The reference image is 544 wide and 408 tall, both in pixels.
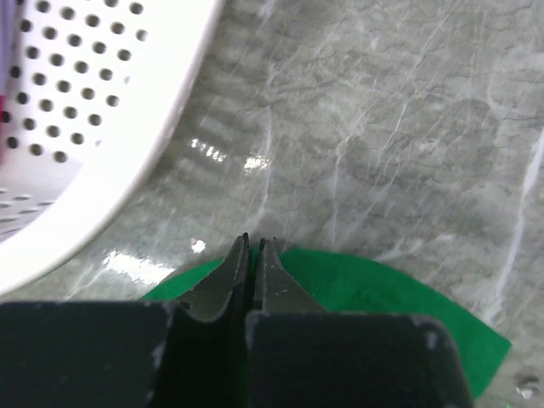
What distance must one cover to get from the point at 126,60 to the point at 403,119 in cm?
13.1

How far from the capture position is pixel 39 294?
16.6 centimetres

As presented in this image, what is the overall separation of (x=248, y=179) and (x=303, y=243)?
0.132 feet

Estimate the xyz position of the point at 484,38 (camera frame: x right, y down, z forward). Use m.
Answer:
(0.098, -0.077, 0.151)

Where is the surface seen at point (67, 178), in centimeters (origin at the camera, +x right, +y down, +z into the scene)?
(-9.5, -1.3, 15.4)

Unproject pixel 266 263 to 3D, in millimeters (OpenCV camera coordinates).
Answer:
(-1, 19, 110)

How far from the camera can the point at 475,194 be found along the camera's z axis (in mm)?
157

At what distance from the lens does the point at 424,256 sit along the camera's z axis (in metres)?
0.16

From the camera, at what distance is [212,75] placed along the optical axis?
0.16 m

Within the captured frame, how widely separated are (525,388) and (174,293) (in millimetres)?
180

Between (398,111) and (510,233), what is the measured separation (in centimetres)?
8.0

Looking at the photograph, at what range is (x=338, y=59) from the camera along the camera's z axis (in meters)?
0.15

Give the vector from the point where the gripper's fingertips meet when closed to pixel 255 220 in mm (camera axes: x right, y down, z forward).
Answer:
(-1, -11, 11)

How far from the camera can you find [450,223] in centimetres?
15.8

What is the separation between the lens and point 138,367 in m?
0.03

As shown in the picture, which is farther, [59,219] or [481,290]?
[481,290]

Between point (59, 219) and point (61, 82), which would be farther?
point (61, 82)

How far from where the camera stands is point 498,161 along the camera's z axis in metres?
0.15

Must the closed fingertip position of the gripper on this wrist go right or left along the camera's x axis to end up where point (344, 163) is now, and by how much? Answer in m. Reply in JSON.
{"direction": "right", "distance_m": 0.041}

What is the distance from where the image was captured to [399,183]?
0.16 m

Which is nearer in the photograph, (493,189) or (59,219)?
(59,219)

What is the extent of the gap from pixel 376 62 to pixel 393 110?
23 mm

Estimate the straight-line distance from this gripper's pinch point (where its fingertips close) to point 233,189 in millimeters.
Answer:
30

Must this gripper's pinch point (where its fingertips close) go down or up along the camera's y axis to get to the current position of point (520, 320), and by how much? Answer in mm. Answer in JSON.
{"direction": "down", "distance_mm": 38}

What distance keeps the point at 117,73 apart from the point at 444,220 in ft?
0.55
